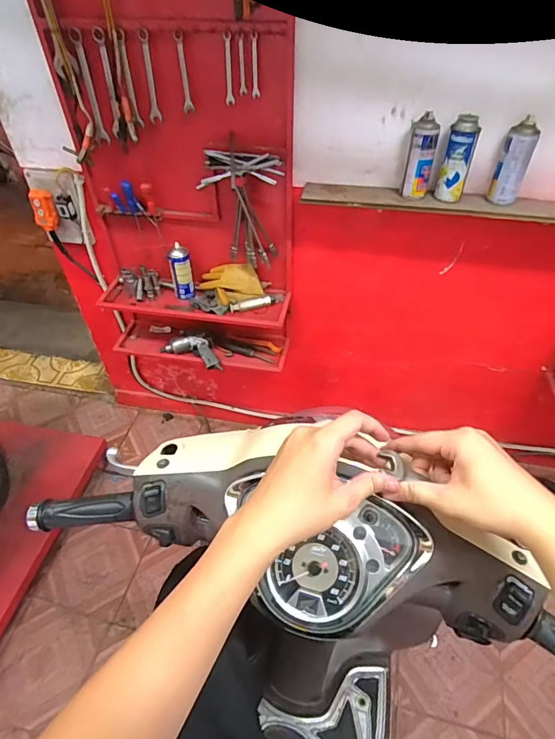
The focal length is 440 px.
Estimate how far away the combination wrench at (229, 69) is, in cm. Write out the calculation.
Edges: (227, 32), (230, 106)
True size across the view ≈ 16.3 cm
Apparent size = √((230 - 227)² + (106 - 32)²) = 74 px
Distance from the camera = focal length · true size / apparent size = 440 · 16.3 / 74 = 96.9 cm
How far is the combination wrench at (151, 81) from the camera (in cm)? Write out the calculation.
Edges: (141, 29), (156, 122)
True size across the view ≈ 21.7 cm
Apparent size = √((156 - 141)² + (122 - 29)²) = 94 px
Distance from the camera = focal length · true size / apparent size = 440 · 21.7 / 94 = 101.6 cm
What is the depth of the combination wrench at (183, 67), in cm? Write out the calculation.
Edges: (176, 31), (189, 112)
True size across the view ≈ 18.7 cm
Apparent size = √((189 - 176)² + (112 - 31)²) = 82 px
Distance from the camera = focal length · true size / apparent size = 440 · 18.7 / 82 = 100.3 cm
